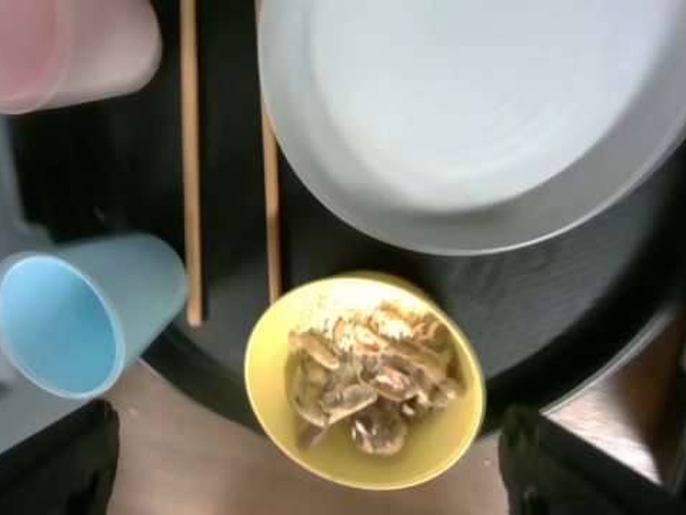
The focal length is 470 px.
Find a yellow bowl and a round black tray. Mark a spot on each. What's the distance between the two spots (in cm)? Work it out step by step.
Yellow bowl: pixel (442, 435), depth ≈ 23.7 cm
Round black tray: pixel (559, 305), depth ≈ 23.4 cm
Gap in the image plane ≈ 8.9 cm
Depth gap = 23.7 - 23.4 = 0.3 cm
Straight-line distance = √(gap in the image plane² + depth gap²) = √(8.9² + 0.3²) = 8.9 cm
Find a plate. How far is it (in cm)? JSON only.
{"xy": [476, 116], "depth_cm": 22.0}
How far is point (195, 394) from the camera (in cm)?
30.9
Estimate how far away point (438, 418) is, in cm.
24.7
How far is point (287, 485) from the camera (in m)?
0.330
